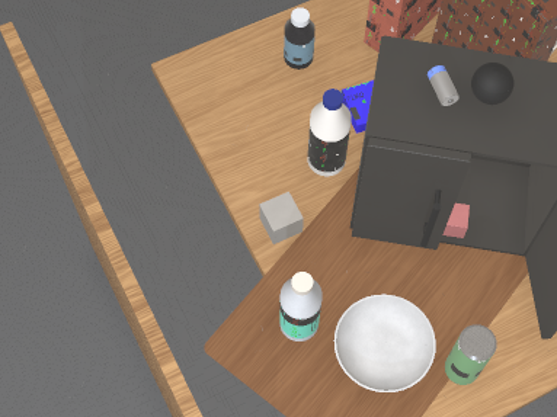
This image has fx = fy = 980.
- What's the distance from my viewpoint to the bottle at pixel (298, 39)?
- 1.62 metres.
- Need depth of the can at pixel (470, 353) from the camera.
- 1.33 metres.
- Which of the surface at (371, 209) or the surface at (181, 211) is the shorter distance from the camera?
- The surface at (371, 209).
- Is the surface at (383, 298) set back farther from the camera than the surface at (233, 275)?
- No.
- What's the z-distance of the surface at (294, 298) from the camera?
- 1.35 metres.
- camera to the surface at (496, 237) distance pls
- 1.55 metres.
